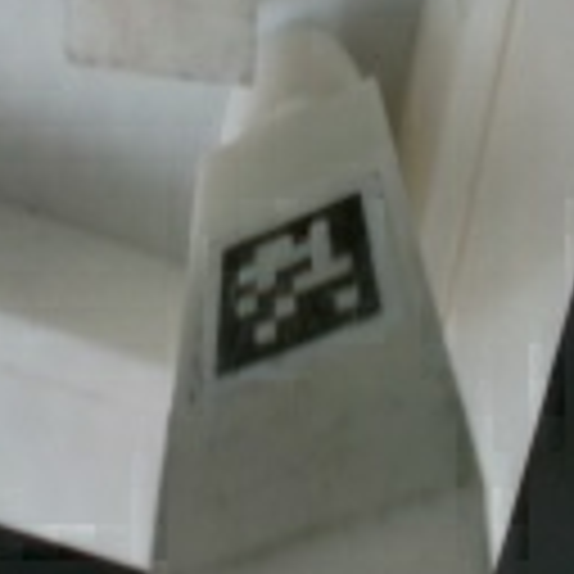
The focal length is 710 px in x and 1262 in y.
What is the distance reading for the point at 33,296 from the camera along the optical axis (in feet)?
0.44

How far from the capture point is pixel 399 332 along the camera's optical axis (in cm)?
7.8

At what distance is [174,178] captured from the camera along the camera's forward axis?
0.491 feet

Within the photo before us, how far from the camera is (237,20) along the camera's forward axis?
11.0 centimetres

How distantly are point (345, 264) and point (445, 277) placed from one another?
4.4cm

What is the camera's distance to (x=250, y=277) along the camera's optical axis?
0.308 feet

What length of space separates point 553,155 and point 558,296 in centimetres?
1.5

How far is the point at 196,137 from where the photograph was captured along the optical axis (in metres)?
0.15

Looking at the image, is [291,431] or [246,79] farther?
[246,79]

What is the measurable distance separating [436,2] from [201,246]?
0.06m

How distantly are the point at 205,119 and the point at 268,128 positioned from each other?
3.1 centimetres

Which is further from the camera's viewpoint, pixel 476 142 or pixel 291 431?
pixel 476 142

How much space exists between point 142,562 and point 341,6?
7.4 cm

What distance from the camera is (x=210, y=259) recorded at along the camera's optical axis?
10.0cm

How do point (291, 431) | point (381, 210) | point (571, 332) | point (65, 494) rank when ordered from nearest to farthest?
point (291, 431) → point (381, 210) → point (65, 494) → point (571, 332)

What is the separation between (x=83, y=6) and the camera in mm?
108

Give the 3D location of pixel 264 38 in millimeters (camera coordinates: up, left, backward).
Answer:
(28, 5, -141)

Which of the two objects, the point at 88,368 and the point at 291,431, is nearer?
the point at 291,431

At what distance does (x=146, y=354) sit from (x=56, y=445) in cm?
2.0

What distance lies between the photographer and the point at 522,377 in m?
0.13

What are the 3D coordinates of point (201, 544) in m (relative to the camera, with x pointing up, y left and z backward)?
(-0.013, 0.008, -0.066)

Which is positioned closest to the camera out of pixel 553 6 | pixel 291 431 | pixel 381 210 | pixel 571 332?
pixel 291 431

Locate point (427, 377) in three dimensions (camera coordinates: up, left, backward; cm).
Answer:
(-0.5, -1.4, -7.3)
